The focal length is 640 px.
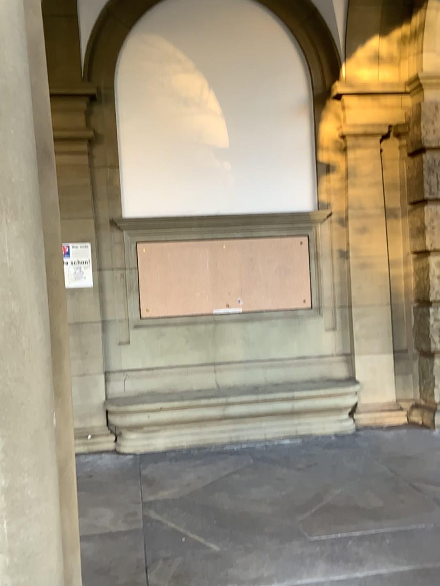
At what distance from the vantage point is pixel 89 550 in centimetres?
376

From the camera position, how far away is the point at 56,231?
2.82 metres

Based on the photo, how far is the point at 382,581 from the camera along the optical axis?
128 inches

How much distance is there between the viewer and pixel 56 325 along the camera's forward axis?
8.86ft

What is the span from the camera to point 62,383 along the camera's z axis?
9.02 feet

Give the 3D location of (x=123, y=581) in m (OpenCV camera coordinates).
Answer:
(-0.50, 1.51, 3.39)

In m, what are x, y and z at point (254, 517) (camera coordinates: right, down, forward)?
(0.22, 1.44, 4.14)

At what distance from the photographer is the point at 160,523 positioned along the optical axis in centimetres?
413

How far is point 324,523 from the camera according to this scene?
3.98 meters

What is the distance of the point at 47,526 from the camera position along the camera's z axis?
2.12 meters

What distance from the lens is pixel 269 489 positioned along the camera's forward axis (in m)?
4.62
